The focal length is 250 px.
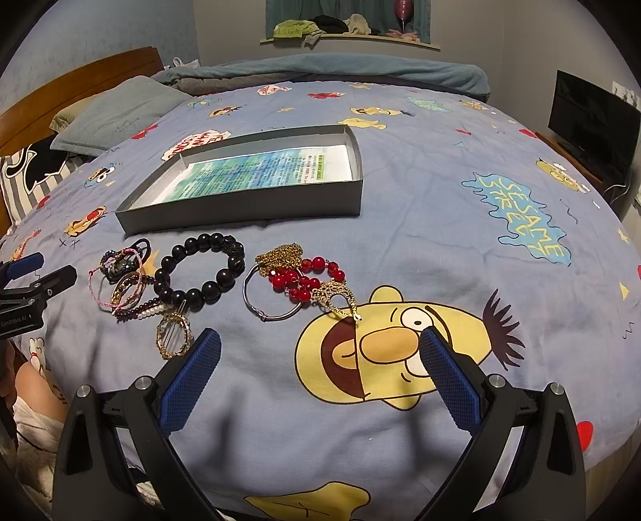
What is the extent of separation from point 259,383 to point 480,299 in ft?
0.552

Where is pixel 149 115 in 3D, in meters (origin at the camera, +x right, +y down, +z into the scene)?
(-0.710, -0.620, 0.719)

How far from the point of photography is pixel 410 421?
0.115 metres

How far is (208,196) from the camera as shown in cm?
20.9

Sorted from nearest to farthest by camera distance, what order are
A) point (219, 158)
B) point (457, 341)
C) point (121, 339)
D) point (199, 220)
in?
1. point (457, 341)
2. point (121, 339)
3. point (199, 220)
4. point (219, 158)

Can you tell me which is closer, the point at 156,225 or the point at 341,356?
the point at 341,356

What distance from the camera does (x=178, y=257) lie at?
8.19 inches

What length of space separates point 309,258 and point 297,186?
6.4 centimetres

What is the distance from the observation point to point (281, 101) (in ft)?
2.161

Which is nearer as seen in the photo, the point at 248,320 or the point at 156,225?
the point at 248,320

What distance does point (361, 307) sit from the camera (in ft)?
0.542

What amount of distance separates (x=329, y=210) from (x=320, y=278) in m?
0.071

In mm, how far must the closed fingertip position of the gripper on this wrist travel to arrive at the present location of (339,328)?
32

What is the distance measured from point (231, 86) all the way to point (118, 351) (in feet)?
4.187

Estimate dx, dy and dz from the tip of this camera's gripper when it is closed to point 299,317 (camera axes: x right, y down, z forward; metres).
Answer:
(-0.013, 0.001, 0.036)

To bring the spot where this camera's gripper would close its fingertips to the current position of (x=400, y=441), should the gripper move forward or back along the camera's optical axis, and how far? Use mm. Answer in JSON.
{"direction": "back", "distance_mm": 20}

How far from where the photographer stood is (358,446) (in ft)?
0.366

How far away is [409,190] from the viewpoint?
0.252 meters

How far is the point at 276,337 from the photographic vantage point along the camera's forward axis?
0.157 metres

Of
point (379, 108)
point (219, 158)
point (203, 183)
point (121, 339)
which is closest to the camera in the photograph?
point (121, 339)

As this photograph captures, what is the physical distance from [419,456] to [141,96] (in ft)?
4.702

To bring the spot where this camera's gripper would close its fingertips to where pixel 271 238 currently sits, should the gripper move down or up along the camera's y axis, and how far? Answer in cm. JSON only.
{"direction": "up", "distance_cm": 5.8}

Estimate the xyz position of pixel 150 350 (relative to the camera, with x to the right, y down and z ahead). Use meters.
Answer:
(-0.138, 0.072, 0.161)

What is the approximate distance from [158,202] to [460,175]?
42.1 centimetres

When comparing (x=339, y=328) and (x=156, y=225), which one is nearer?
(x=339, y=328)

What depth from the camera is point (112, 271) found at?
0.202 meters

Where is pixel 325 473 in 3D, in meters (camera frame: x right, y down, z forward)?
(0.004, 0.120, 0.103)
